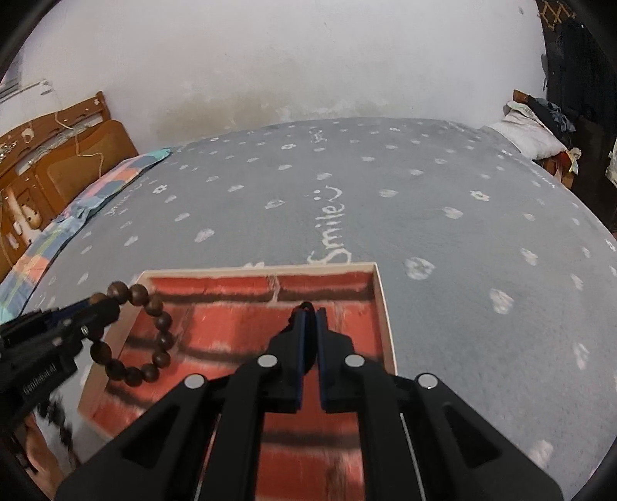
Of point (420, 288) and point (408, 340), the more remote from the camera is point (420, 288).
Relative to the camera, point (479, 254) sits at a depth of 11 inches.
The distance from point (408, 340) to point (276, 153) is 27 inches.
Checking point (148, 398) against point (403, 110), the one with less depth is point (148, 398).
